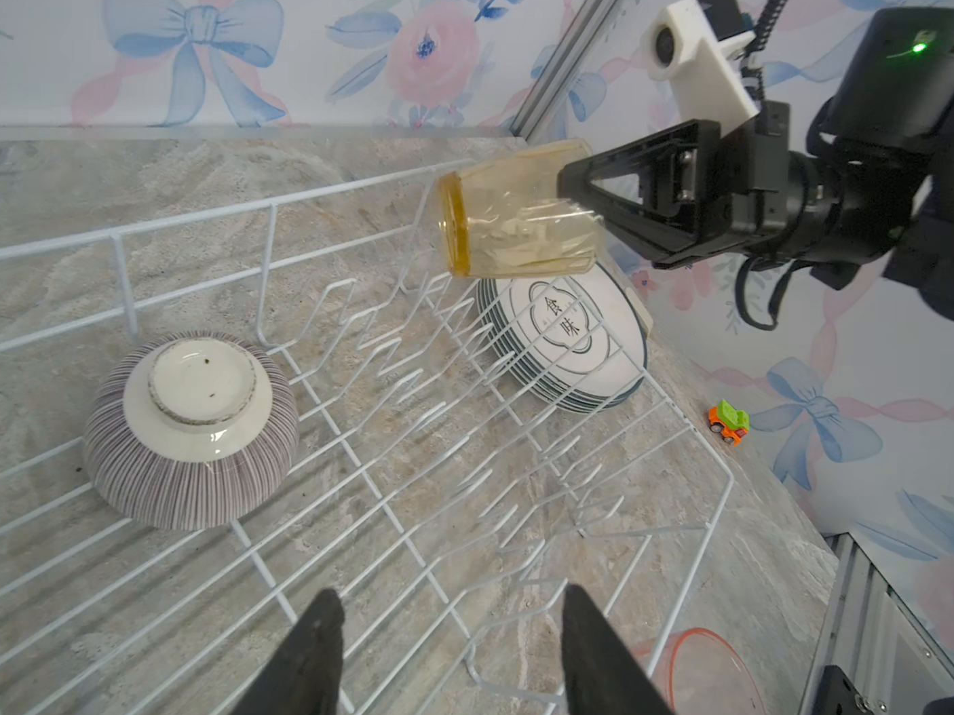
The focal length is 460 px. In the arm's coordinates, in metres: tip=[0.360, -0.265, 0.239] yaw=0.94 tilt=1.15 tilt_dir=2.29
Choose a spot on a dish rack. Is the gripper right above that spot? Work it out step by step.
Dish rack: at (49, 622)
Spot straight below the gripper: (273, 677)
Offset right in the image ~ -0.113 m
Offset up in the image ~ 0.020 m
Image right, in the arm's axes = (cos(yaw), sin(yaw)) = (cos(0.94), sin(0.94)) = (0.590, 0.808)
Image up, in the arm's axes = (-sin(yaw), cos(yaw)) = (-0.808, 0.590)
Move = offset right * image right + offset up * image up = -0.113 * (0.590, 0.808) + 0.020 * (-0.808, 0.590) = (-0.083, -0.080) m
Target = tip + move = (0.360, -0.265) + (-0.083, -0.080) = (0.277, -0.345) m
Length of the move = sqrt((-0.083)**2 + (-0.080)**2) = 0.115 m
Lined up (within 0.02 m)? 0.115 >= 0.02, so no
